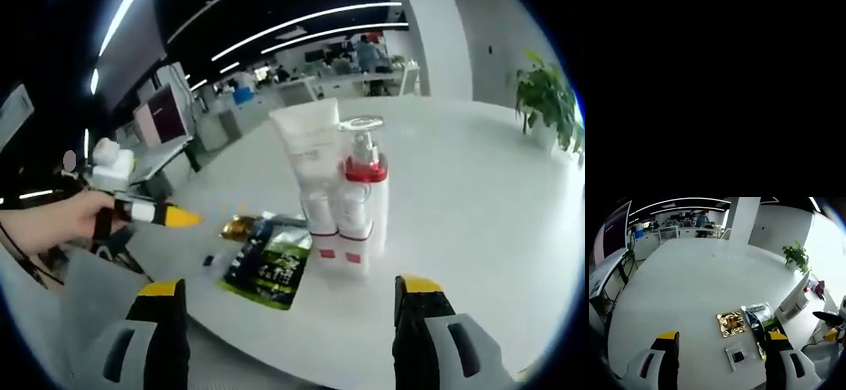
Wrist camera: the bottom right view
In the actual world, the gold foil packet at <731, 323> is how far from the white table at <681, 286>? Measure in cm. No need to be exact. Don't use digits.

twenty centimetres

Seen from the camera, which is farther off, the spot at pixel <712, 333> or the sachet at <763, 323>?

the sachet at <763, 323>

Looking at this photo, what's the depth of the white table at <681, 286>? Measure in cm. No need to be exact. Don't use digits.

twenty-seven centimetres

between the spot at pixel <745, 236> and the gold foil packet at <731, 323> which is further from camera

the spot at pixel <745, 236>

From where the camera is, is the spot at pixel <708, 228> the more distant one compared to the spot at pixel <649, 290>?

yes

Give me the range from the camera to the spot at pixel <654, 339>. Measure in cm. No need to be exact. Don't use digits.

fourteen centimetres

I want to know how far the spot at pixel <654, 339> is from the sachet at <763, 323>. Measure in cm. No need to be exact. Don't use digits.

twenty-eight centimetres

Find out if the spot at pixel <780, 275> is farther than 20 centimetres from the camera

yes

